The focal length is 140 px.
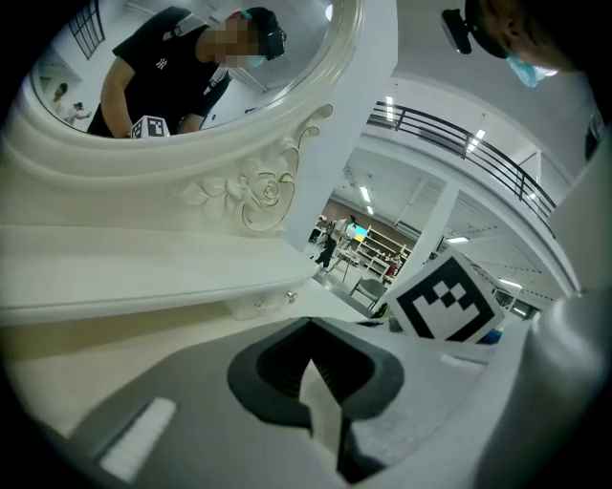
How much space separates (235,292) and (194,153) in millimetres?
163

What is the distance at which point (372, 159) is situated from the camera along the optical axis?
2.329m

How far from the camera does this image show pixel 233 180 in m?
0.191

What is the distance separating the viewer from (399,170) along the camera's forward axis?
2.172 meters

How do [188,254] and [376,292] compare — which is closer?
[188,254]

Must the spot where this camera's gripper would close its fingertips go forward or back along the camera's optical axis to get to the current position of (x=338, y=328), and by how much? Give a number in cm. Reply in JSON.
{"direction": "back", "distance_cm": 2.5}

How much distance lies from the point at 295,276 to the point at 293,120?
0.851ft

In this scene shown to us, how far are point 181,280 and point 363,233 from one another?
4469 mm

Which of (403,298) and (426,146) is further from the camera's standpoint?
(426,146)

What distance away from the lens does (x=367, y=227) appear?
166.76 inches

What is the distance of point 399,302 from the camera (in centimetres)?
8.8

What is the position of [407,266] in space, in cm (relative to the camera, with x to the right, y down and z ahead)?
(145.1, 29.4, 182.4)

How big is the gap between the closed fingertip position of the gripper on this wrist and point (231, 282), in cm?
9.2

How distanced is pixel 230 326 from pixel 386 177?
3561 millimetres

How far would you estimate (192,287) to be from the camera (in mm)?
104

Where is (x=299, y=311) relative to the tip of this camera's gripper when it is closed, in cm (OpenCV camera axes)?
(-2.2, 8.1, 17.2)

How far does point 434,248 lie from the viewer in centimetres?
165.6

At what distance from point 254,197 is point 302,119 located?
16.4 centimetres

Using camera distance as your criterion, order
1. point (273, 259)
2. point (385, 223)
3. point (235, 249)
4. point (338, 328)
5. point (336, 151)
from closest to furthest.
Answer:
point (338, 328) → point (235, 249) → point (273, 259) → point (336, 151) → point (385, 223)

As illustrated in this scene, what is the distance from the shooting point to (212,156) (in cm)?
14.1

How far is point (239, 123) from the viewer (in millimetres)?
150

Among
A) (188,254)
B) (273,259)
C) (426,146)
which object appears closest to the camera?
(188,254)

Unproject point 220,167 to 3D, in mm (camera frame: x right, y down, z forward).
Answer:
(-114, -105, 161)

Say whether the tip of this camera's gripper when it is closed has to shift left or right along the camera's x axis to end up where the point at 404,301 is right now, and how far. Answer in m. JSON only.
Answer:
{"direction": "right", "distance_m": 0.059}

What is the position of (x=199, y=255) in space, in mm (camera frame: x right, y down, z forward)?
(-129, 11, 151)

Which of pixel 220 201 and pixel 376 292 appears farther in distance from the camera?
pixel 376 292

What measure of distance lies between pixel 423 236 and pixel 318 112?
2.203 meters
